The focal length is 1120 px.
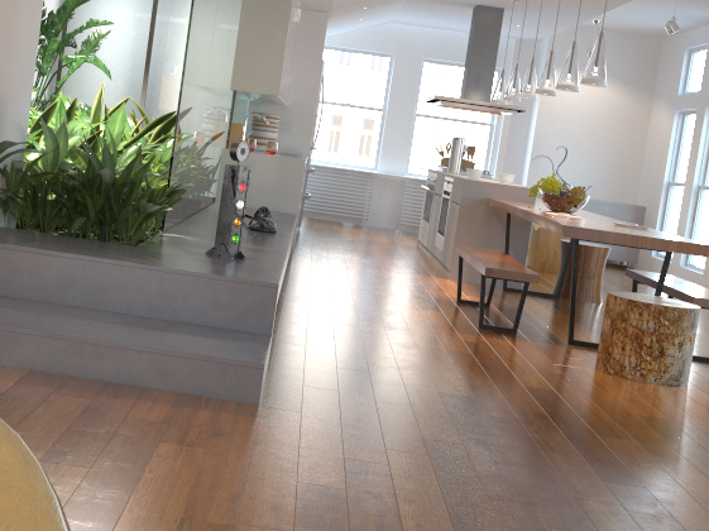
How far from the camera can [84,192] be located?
16.8 ft

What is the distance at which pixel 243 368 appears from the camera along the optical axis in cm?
409

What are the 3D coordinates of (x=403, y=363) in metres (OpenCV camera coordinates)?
(0.23, 0.46, 5.35)

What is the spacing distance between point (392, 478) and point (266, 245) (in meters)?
2.83

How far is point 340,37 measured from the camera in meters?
13.8

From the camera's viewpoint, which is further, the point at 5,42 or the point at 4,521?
the point at 5,42

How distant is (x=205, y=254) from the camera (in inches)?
209

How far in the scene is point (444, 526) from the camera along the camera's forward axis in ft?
10.2

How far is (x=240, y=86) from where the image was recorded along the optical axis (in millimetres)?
8832

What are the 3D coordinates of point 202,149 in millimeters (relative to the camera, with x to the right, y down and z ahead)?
(-1022, -779, 7480)

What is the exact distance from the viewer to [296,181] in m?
8.93

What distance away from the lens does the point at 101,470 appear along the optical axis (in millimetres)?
3076

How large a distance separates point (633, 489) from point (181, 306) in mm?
1922

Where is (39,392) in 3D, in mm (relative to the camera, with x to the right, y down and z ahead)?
(-1077, 437, 3781)

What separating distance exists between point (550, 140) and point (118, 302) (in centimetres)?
960

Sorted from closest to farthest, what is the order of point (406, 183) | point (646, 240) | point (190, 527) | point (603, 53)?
point (190, 527)
point (646, 240)
point (603, 53)
point (406, 183)

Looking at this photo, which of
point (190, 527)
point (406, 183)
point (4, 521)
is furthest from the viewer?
point (406, 183)

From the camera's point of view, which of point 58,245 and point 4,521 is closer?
point 4,521

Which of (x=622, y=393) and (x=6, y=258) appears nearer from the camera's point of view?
(x=6, y=258)

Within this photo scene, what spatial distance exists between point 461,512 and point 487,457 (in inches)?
26.4

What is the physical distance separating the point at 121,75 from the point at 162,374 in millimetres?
5876

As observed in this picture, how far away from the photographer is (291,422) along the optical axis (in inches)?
155

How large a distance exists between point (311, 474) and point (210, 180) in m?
5.24
